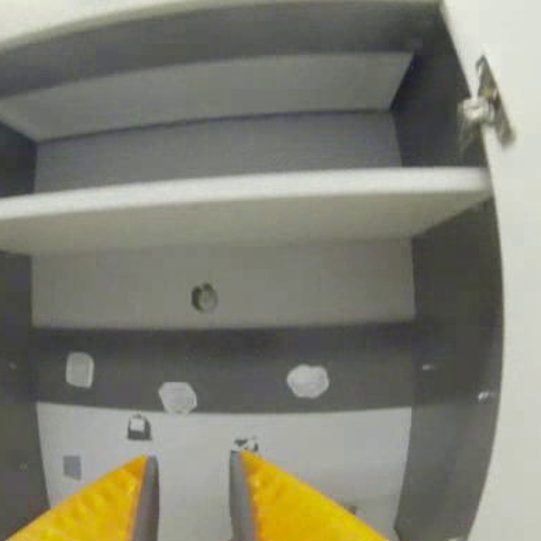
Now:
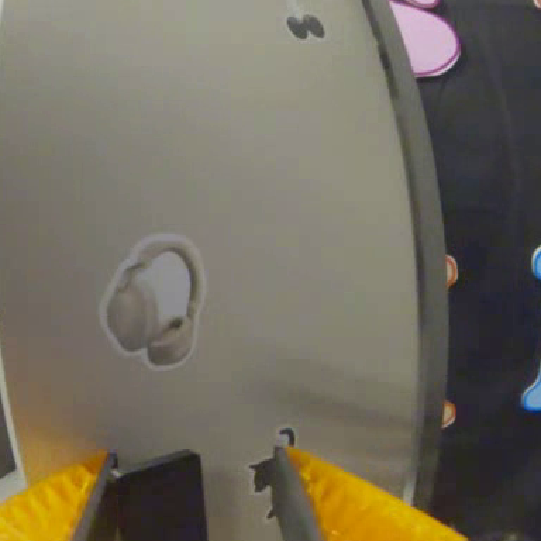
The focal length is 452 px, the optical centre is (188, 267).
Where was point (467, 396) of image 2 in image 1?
hidden
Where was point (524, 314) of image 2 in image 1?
out of view
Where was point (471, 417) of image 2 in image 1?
hidden
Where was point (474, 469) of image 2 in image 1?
hidden
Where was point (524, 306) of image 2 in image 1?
out of view
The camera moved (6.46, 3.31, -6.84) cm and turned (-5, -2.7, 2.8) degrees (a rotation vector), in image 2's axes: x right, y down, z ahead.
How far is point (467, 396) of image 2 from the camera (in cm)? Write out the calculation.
Match in image 1: hidden, so can't triangulate
Depth by eye ≈ 52.6 cm
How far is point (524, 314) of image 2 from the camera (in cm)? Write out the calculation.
Match in image 1: out of view, so can't triangulate
Depth by eye ≈ 49.2 cm
